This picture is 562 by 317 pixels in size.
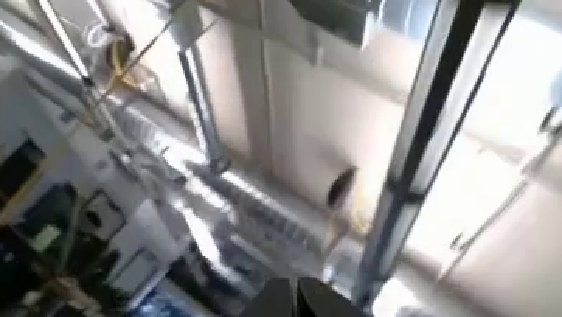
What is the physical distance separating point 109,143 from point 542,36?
160.16 inches

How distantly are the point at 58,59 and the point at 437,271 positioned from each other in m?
3.69

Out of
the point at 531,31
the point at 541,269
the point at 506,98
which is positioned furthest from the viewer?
the point at 541,269

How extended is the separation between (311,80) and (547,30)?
166.1 centimetres

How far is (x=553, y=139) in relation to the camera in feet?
7.98

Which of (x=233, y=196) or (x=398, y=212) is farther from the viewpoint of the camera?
(x=233, y=196)

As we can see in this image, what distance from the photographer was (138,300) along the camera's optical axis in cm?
470.8

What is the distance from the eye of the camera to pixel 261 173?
15.017 feet

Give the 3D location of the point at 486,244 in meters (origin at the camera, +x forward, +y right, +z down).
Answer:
(3.239, 1.293, 0.552)

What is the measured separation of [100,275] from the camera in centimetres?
460.9

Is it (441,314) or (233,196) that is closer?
(441,314)

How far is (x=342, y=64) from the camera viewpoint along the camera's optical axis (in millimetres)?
2995

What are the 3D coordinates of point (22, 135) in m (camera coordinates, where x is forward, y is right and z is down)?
(4.735, -2.518, -0.221)

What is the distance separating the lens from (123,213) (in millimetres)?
4858

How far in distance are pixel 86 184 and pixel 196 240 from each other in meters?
1.22

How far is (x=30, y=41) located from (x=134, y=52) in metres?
1.11

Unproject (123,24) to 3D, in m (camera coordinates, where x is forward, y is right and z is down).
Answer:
(3.899, -1.224, -1.031)

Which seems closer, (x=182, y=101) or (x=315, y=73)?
(x=315, y=73)

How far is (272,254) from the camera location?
476.2 cm

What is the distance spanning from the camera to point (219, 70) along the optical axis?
3777 mm

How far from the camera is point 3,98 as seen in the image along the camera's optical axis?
4730mm

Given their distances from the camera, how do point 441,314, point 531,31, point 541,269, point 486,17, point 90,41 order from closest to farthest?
point 486,17
point 531,31
point 541,269
point 441,314
point 90,41

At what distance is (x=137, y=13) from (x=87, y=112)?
158.2cm
